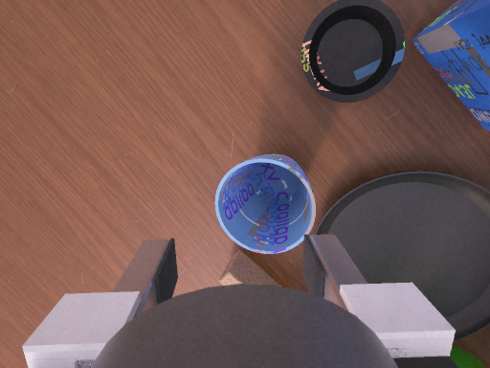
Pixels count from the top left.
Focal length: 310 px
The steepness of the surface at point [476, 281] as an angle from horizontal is 0 deg.
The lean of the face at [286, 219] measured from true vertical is 11 deg.
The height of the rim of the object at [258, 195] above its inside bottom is 0.058m.
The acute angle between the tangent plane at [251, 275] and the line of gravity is 0 deg.
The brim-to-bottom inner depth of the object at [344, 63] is 0.014m.
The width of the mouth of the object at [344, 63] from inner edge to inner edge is 0.047m.
